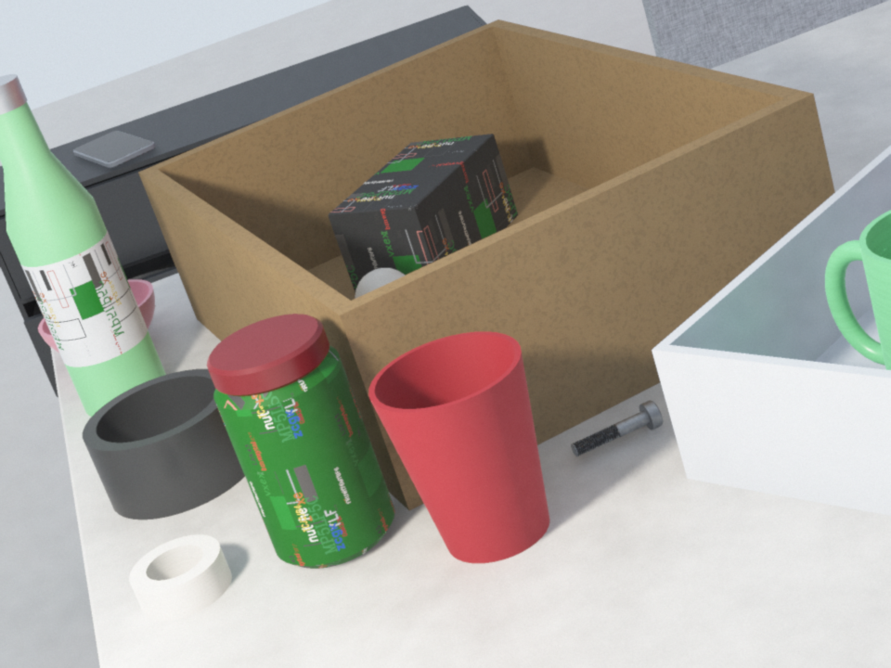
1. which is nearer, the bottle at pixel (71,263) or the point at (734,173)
point at (734,173)
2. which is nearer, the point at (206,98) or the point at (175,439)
point at (175,439)
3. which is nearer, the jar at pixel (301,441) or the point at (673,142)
jar at pixel (301,441)
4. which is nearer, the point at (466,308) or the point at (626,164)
point at (466,308)
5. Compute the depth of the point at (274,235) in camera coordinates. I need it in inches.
49.5
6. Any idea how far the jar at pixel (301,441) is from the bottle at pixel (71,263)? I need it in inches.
12.6
